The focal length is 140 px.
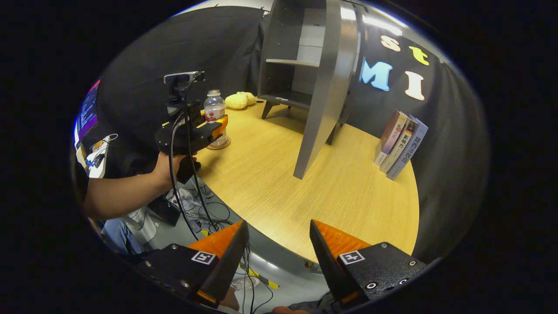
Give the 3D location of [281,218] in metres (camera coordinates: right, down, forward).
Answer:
(0.003, 0.138, 0.270)

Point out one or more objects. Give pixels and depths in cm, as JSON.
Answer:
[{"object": "cabinet door", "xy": [324, 87], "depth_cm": 11.4}]

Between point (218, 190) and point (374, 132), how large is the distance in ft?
3.238

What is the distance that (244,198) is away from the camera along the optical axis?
0.300 metres

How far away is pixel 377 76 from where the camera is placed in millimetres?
608

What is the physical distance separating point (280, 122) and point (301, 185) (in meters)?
0.378

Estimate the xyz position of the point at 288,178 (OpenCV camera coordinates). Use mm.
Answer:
(22, 53, 361)

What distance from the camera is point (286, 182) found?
0.348 m

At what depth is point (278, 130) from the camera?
0.552m

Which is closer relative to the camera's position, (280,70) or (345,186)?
(345,186)

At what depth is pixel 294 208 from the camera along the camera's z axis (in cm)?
29.2

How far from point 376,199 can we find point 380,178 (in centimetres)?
11.3

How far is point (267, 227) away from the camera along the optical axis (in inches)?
9.89

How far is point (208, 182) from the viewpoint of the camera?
1.060 ft

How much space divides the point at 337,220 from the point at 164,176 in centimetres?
38.0

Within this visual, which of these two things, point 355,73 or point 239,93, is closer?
point 355,73

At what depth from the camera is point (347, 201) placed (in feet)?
1.026

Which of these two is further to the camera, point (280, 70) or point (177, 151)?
point (280, 70)
